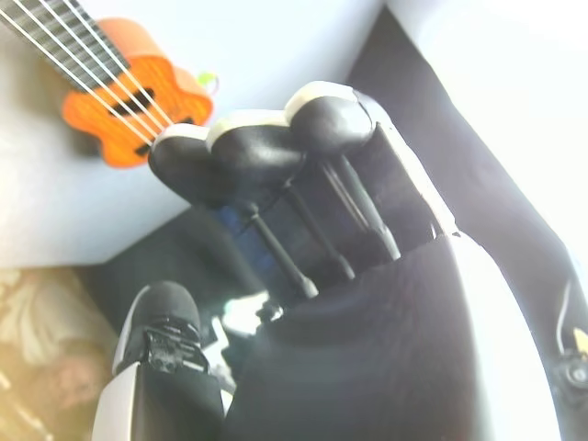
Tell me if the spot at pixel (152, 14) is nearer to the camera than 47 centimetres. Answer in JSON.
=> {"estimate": true}
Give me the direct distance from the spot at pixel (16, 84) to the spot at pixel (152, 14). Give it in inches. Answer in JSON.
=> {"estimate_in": 4.0}
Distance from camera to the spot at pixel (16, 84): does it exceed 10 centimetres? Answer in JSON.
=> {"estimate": true}
